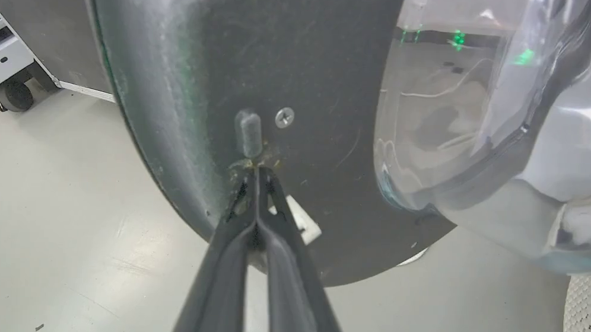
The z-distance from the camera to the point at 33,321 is 0.63 metres.
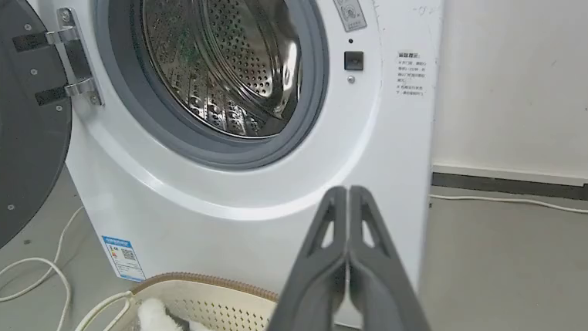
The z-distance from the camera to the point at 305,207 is 0.54 metres.
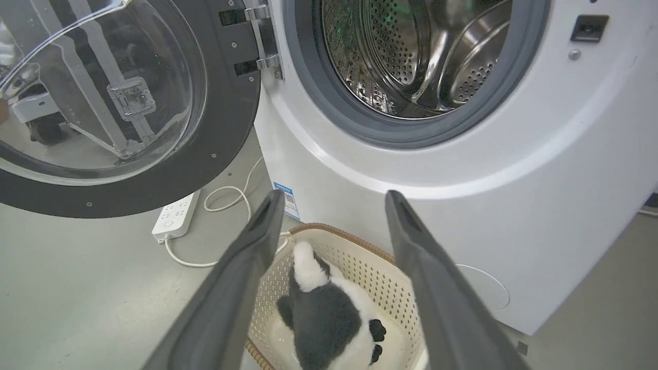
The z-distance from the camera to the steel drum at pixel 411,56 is 0.65 metres.
